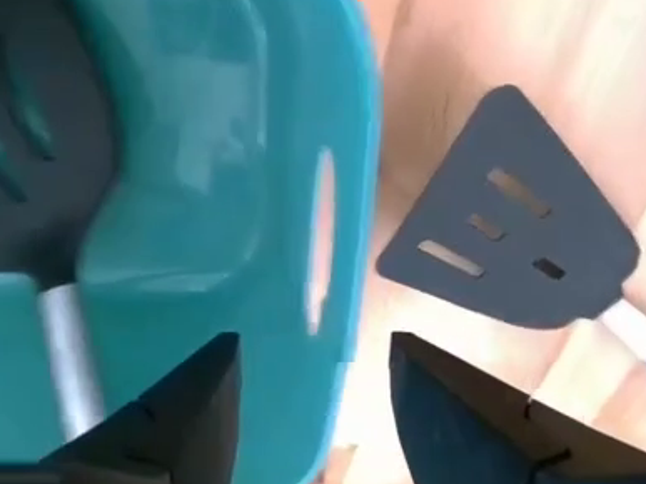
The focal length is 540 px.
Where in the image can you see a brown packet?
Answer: I don't see a brown packet.
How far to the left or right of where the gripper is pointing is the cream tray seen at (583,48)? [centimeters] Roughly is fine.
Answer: I can't answer that: there isn't a cream tray in the photo.
